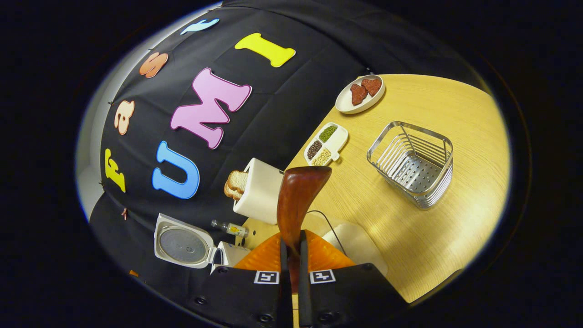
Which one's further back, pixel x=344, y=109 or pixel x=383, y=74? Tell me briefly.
That would be pixel x=383, y=74.
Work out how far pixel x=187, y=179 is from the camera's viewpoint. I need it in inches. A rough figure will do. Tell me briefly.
I'd estimate 25in.
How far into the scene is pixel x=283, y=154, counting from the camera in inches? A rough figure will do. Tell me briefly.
Looks like 28in.
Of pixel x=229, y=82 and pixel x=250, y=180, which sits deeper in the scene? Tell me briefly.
Probably pixel x=229, y=82.
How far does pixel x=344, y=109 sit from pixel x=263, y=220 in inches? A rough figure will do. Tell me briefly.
I'd say 20in.
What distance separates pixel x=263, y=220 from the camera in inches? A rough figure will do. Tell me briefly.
I'd say 18in.
